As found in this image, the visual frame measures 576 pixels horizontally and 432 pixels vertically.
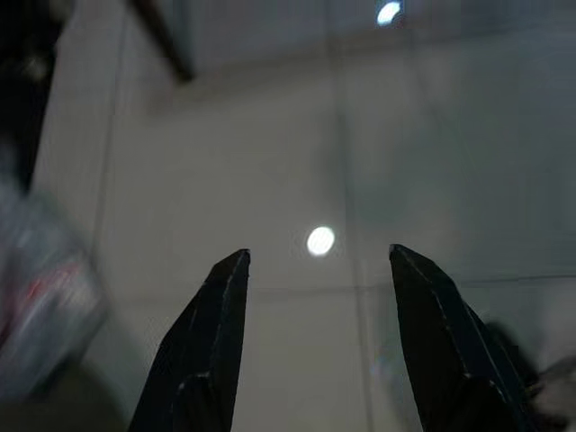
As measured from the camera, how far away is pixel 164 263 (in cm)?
78.1

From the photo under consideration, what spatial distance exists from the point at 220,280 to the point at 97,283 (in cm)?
80.5

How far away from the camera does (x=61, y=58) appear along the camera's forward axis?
0.935m

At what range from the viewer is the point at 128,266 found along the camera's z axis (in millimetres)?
789

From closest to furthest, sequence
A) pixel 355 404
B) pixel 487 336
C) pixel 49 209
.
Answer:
pixel 487 336, pixel 355 404, pixel 49 209

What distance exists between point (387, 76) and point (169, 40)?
49.1 cm

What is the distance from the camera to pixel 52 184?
855mm

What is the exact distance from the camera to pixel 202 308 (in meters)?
0.083

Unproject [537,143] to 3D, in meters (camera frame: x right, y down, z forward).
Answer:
(0.549, -0.166, 0.833)

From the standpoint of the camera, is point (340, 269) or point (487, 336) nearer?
point (487, 336)

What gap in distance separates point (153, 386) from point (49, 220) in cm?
88.0

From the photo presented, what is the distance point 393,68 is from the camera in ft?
2.772

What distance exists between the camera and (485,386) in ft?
0.213

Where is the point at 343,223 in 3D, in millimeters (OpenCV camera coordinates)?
(102, 12, 748)

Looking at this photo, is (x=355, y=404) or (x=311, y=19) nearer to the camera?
(x=355, y=404)

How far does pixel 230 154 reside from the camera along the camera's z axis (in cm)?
82.7

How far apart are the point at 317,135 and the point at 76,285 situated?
23.39 inches

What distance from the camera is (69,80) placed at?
3.017ft

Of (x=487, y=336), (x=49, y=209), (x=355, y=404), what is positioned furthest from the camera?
(x=49, y=209)

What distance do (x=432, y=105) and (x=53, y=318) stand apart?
0.908 metres

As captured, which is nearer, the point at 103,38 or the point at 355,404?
the point at 355,404

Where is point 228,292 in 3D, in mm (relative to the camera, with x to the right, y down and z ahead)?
(-15, 17, 87)

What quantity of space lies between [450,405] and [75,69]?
1.105 metres
